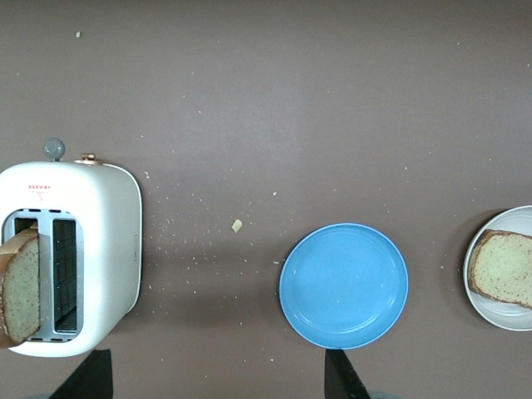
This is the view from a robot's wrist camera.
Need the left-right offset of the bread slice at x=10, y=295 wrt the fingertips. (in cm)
left: 21.2 cm
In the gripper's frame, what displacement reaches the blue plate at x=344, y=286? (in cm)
right: 16.9 cm, down: 7.7 cm, forward: 39.6 cm
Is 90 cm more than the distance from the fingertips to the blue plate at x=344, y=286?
yes
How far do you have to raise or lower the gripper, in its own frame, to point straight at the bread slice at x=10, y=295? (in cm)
down: 2.6 cm
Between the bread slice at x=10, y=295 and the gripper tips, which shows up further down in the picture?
the gripper tips
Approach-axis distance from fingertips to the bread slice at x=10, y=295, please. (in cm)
17.6 cm
